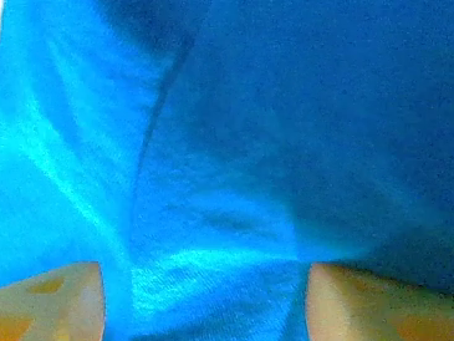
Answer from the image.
Input: Compute the distance along the gripper's forward axis from the finger tips to the blue cloth at <299, 42>.
Output: 0.013 meters
Input: For alignment with the blue cloth at <299, 42>, how should the TCP move across and up or down in its own frame?
a) 0.016 meters to the right, 0.044 meters up b) 0.016 meters to the right, 0.044 meters down
Output: a
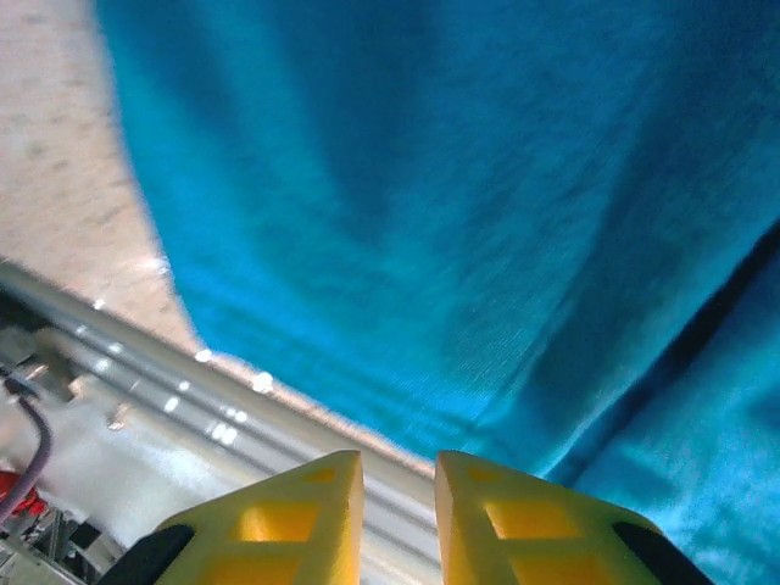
Input: Compute the distance along the gripper's forward axis from the finger tips to the blue cloth at <456, 216>.
Output: 0.010 meters
Input: For alignment with the blue cloth at <456, 216>, how should the TCP move across and up or down in its own frame?
a) 0.009 meters to the right, 0.049 meters up b) 0.009 meters to the right, 0.049 meters down
Output: a
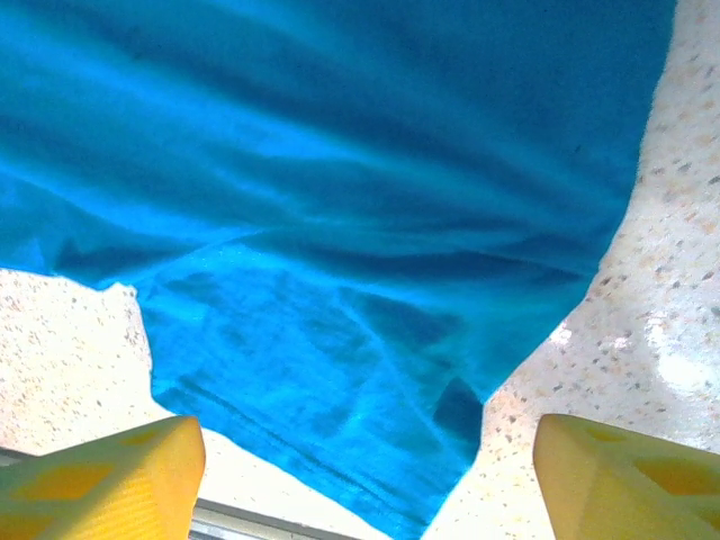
Input: Compute the distance along the gripper's forward axis from the finger tips to the cloth at <356, 201>.
a) 0.087 meters b) 0.252 meters c) 0.149 meters
Output: a
Input: For alignment with the cloth at <356, 201>, how should the TCP move across and up or down in its own frame?
a) 0.004 meters to the left, 0.025 meters down b) 0.004 meters to the left, 0.025 meters up
Output: b
